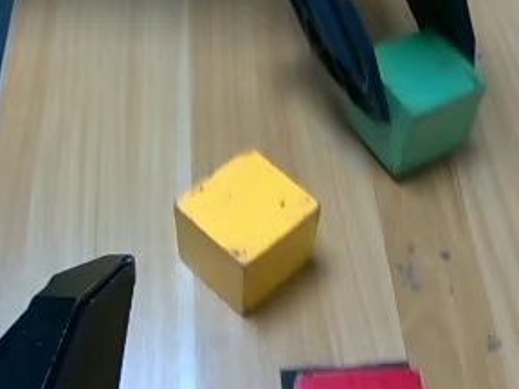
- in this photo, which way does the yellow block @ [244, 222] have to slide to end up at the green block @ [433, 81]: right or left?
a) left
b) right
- b
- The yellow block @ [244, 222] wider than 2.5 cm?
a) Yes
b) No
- a
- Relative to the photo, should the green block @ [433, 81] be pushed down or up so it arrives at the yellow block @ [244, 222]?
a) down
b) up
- a
